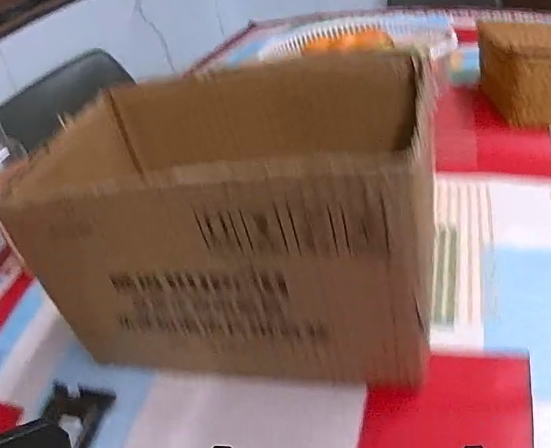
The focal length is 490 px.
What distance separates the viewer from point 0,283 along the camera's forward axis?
47.7 cm

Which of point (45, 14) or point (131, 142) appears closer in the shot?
point (131, 142)

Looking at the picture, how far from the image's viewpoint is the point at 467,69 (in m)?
0.67

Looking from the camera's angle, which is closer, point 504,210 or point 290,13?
point 504,210

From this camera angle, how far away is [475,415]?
236mm

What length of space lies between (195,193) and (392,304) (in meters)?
0.10

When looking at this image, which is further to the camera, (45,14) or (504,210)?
(45,14)

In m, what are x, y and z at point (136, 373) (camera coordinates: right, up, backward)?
(-0.100, -0.101, -0.322)

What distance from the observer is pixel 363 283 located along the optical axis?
21.2 centimetres

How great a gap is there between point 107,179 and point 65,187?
0.156 ft

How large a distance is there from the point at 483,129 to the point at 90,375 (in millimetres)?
454

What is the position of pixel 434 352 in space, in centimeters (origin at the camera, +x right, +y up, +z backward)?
(9.7, -7.7, -27.8)

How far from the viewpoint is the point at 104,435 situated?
0.937ft

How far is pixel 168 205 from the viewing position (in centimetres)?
21.2

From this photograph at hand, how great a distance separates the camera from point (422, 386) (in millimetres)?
256

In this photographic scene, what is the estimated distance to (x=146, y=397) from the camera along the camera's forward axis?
0.30 m

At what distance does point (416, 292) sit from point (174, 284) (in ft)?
0.40

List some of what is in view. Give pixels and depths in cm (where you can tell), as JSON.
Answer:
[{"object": "white fruit basket", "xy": [349, 40]}, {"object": "open cardboard box", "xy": [246, 257], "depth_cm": 21.9}]
